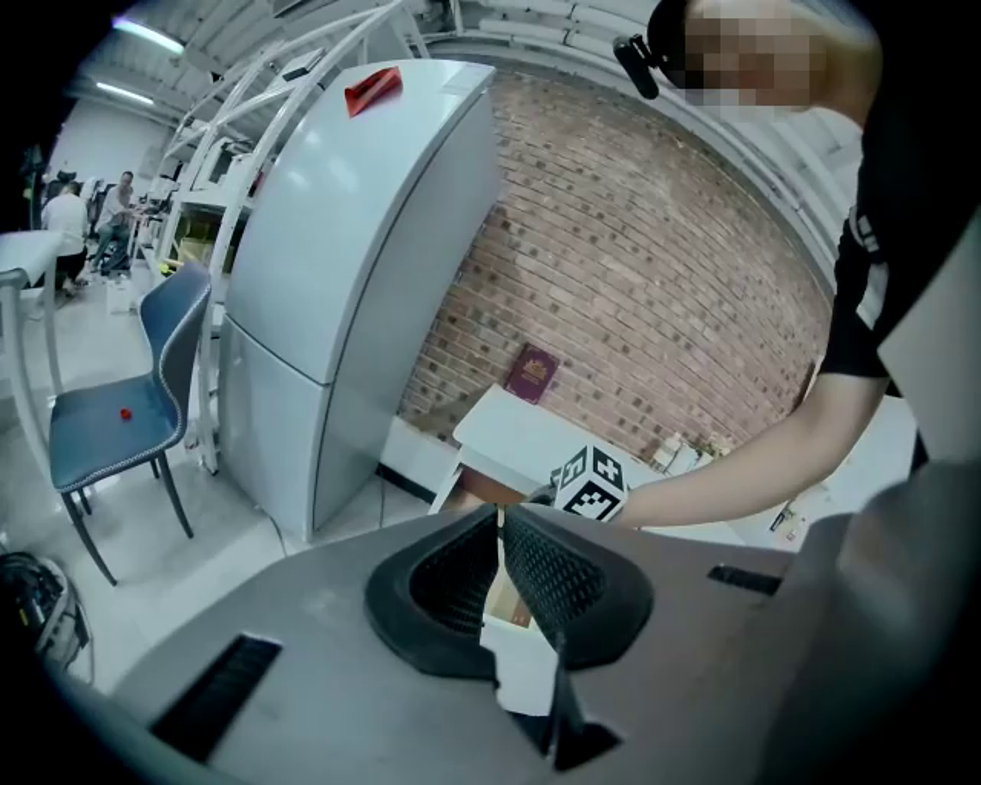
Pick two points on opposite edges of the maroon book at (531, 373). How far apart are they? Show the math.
Physical size ≈ 15.9 cm
Endpoints: (514, 364), (547, 382)
Size in pixels = √((547 - 514)² + (382 - 364)²) = 38 px
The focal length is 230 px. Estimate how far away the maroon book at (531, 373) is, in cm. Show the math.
Distance from the camera = focal length × physical size / size in pixels = 230 × 15.9 / 38 = 96.2 cm
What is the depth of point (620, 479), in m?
0.26
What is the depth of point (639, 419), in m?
0.98
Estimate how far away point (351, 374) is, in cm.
55.7
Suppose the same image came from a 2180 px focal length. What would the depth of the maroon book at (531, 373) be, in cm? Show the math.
Distance from the camera = focal length × physical size / size in pixels = 2180 × 15.9 / 38 = 912.2 cm
